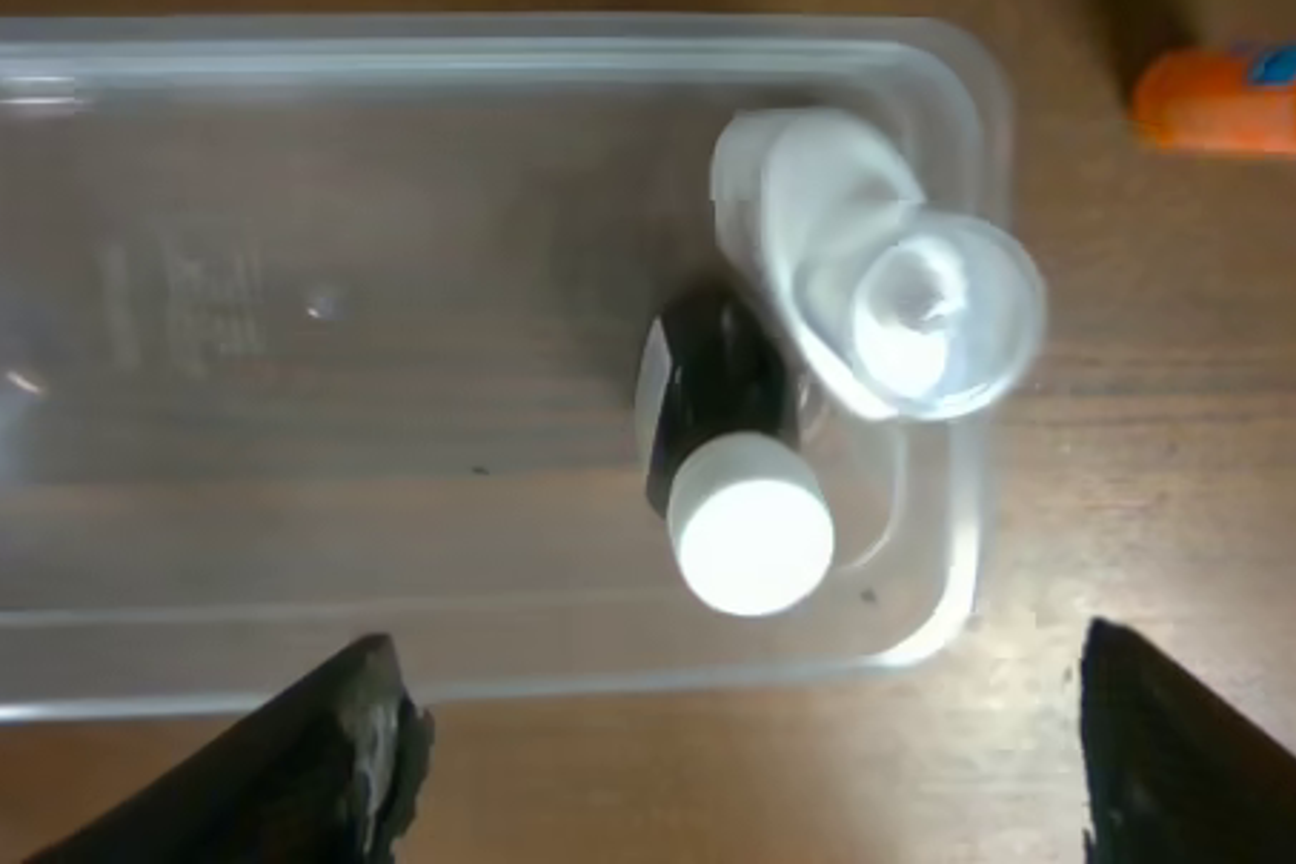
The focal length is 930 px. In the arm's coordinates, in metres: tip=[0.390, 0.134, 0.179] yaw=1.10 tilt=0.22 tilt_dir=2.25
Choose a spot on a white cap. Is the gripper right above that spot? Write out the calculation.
White cap: pixel (750, 510)
Going straight down, the gripper lands at: (658, 344)
Error right in the image ~ 0.015 m
Error up in the image ~ -0.017 m
Image right, in the arm's axes = (cos(yaw), sin(yaw)) = (cos(1.10), sin(1.10)) = (0.454, 0.891)
Image up, in the arm's axes = (-sin(yaw), cos(yaw)) = (-0.891, 0.454)
Move = error right * image right + error up * image up = 0.015 * (0.454, 0.891) + (-0.017) * (-0.891, 0.454) = (0.022, 0.006) m
New position = tip + move = (0.390, 0.134) + (0.022, 0.006) = (0.412, 0.140) m
Length of the move = sqrt(0.022**2 + 0.006**2) = 0.023 m
Lined up (within 0.02 m)? 0.023 >= 0.02, so no
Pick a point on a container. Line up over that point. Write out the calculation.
Container: pixel (241, 276)
Going straight down, the gripper lands at: (658, 344)
Error right in the image ~ -0.118 m
Error up in the image ~ 0.014 m
Image right, in the arm's axes = (cos(yaw), sin(yaw)) = (cos(1.10), sin(1.10)) = (0.454, 0.891)
Image up, in the arm's axes = (-sin(yaw), cos(yaw)) = (-0.891, 0.454)
Move = error right * image right + error up * image up = -0.118 * (0.454, 0.891) + 0.014 * (-0.891, 0.454) = (-0.066, -0.099) m
New position = tip + move = (0.390, 0.134) + (-0.066, -0.099) = (0.324, 0.035) m
Length of the move = sqrt((-0.066)**2 + (-0.099)**2) = 0.119 m
Lined up before moving (within 0.02 m)? 0.119 >= 0.02, so no
